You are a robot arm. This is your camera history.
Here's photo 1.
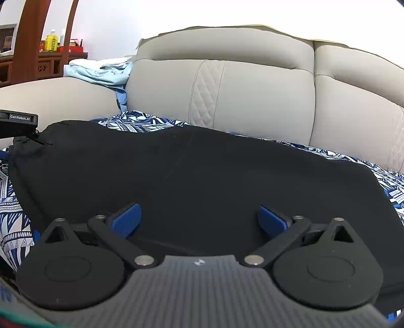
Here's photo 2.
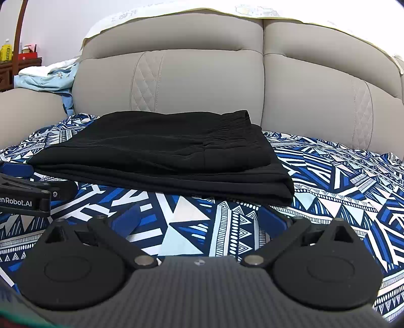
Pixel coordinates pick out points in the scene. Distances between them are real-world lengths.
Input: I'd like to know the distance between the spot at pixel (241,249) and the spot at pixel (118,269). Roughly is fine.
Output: 10 centimetres.
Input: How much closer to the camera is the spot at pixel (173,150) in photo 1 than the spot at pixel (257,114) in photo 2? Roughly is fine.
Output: 27 centimetres.
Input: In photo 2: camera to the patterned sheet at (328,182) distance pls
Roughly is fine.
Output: 20 centimetres.
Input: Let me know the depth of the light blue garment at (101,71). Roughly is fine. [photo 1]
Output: 60 centimetres.
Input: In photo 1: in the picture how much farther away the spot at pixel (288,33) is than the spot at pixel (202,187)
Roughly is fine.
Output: 31 centimetres.
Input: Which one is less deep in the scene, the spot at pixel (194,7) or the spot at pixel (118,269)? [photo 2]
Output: The spot at pixel (118,269).
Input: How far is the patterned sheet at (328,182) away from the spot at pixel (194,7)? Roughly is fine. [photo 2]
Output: 60 centimetres.
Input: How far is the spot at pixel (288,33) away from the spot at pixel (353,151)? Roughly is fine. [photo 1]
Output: 43 centimetres.
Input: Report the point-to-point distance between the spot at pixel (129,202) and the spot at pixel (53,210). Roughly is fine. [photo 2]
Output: 8 centimetres.
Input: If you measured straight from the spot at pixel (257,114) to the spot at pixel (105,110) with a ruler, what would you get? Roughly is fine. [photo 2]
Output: 45 centimetres.
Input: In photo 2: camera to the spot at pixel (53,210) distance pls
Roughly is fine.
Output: 13 centimetres.
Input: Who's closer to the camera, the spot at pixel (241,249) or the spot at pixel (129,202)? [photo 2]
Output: The spot at pixel (241,249).
